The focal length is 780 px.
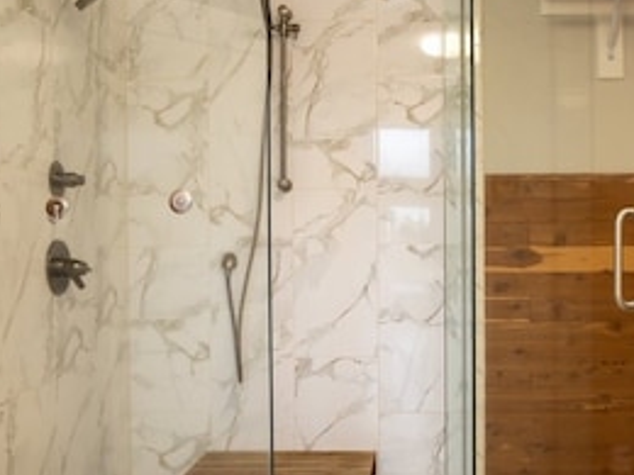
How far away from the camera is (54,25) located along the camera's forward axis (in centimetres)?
231

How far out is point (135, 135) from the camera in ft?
7.42

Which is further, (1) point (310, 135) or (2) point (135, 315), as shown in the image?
(1) point (310, 135)

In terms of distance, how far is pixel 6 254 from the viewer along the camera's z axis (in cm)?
224

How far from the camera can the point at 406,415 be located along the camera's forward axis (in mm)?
2904

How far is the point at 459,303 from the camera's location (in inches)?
95.0

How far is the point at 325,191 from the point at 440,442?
1.03 m

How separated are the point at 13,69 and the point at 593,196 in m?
1.56

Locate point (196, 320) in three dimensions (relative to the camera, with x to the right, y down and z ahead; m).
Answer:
(-0.31, 0.23, 2.24)

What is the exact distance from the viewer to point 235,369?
2230mm

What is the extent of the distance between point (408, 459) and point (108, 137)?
1543mm

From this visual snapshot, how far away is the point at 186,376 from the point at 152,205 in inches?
18.6

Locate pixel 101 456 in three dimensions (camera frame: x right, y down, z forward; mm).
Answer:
(-575, 612, 2313)

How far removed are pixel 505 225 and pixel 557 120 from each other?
34 cm

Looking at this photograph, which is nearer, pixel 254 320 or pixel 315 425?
pixel 254 320

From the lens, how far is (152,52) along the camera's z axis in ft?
7.50

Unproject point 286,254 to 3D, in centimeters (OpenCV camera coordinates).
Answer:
(-9, 7, 298)

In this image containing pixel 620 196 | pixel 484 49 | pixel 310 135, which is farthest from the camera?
pixel 310 135

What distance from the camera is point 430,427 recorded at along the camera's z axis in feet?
9.48

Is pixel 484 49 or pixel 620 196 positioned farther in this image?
pixel 484 49

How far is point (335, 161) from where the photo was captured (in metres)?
2.95

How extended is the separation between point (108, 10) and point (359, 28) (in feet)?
3.23

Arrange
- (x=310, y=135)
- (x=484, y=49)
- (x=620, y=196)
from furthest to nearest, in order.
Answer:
(x=310, y=135)
(x=484, y=49)
(x=620, y=196)
